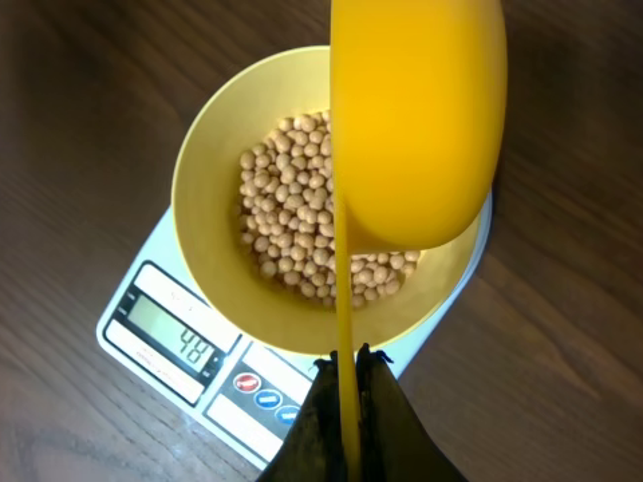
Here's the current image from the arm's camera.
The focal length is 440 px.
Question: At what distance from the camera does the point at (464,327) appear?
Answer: Roughly 23.9 centimeters.

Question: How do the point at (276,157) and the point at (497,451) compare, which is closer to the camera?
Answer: The point at (276,157).

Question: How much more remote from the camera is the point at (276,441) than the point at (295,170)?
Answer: Roughly 3.9 centimeters.

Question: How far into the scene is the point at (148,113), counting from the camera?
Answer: Roughly 26.3 centimeters.

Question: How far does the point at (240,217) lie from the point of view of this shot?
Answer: Roughly 20.1 centimeters.

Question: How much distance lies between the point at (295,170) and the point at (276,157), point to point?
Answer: Roughly 1.1 centimeters.

